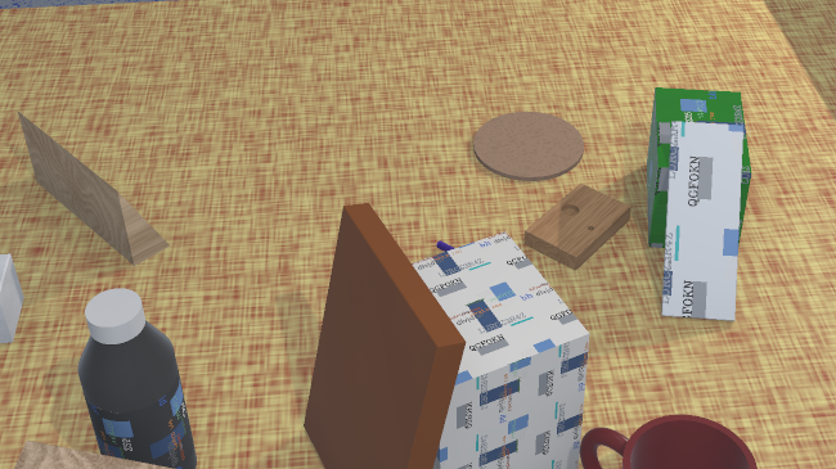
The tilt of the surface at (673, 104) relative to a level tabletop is 0°.
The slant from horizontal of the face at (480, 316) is 0°.
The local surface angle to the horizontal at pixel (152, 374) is 64°.
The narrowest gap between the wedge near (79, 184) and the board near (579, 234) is 10 inches.
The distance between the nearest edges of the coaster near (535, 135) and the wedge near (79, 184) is 10 inches.
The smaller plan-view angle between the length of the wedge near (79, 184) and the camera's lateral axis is 46°.
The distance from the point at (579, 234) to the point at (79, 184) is 15 inches.
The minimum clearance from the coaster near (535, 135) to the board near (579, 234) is 1 inch.
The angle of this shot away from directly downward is 49°.
